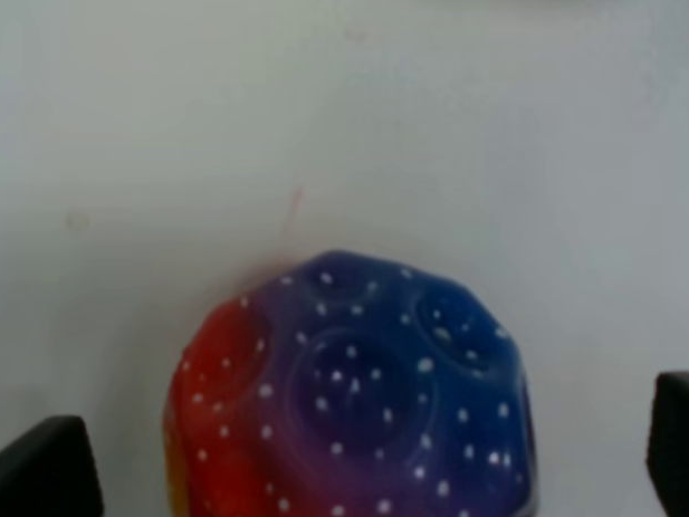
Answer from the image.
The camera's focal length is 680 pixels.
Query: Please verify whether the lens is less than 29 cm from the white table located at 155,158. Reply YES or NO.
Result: YES.
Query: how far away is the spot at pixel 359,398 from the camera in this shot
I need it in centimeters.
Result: The z-distance from the camera to the spot at pixel 359,398 is 10 cm.
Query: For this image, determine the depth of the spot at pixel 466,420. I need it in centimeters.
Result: Looking through the camera, the spot at pixel 466,420 is about 10 cm away.
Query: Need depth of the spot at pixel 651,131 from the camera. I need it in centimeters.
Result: The spot at pixel 651,131 is at a depth of 15 cm.
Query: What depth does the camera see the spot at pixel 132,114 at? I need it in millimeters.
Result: From the lens, the spot at pixel 132,114 is about 138 mm away.
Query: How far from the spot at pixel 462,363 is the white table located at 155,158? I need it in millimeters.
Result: Straight-line distance, the white table located at 155,158 to the spot at pixel 462,363: 76 mm.
